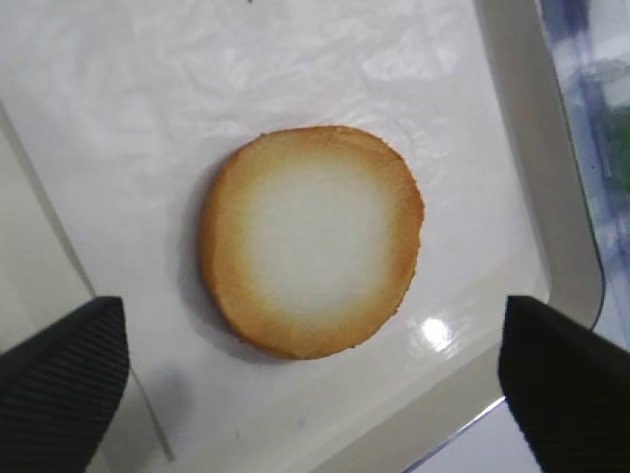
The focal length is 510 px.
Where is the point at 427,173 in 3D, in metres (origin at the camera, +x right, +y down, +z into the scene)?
(0.054, -0.030, 0.247)

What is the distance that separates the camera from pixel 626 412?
3.09 inches

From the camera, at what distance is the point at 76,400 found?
0.099m

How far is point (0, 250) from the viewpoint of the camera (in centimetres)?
17.8

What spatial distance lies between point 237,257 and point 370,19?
0.120 meters

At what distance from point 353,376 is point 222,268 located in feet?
0.288

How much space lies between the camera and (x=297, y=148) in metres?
0.205

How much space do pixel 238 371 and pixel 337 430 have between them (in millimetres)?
58

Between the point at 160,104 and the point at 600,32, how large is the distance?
0.237 m

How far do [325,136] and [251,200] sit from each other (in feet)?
0.137

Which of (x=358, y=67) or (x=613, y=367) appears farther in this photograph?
(x=358, y=67)

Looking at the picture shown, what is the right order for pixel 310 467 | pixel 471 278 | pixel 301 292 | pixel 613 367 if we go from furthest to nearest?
pixel 471 278
pixel 310 467
pixel 301 292
pixel 613 367

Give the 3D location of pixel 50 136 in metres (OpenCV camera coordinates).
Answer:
(-0.093, -0.035, 0.180)

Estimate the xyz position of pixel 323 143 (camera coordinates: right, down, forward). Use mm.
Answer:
(4, -38, 210)

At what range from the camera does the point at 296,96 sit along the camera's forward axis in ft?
0.705

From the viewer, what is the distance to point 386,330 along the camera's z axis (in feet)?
0.811

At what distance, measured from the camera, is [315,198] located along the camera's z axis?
0.701ft

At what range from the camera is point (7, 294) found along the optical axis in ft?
0.587

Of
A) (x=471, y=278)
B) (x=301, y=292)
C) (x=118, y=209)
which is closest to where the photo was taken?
(x=118, y=209)

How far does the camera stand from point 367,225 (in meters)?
0.224

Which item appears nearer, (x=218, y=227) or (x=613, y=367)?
(x=613, y=367)
